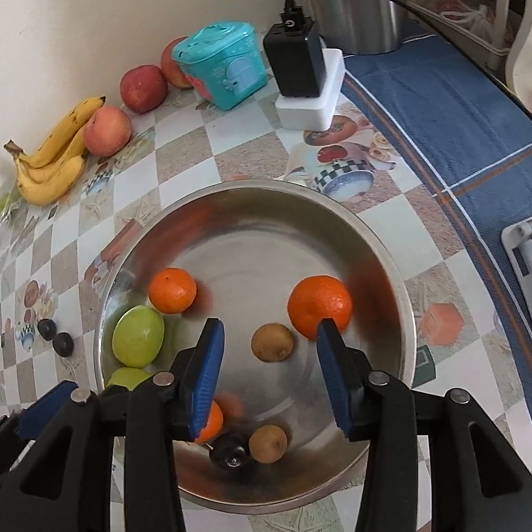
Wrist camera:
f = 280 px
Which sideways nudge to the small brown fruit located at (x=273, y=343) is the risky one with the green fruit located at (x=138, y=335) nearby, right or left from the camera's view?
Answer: left
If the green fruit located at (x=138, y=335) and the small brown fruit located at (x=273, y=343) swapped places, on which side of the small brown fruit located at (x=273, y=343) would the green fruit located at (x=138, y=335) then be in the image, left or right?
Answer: right
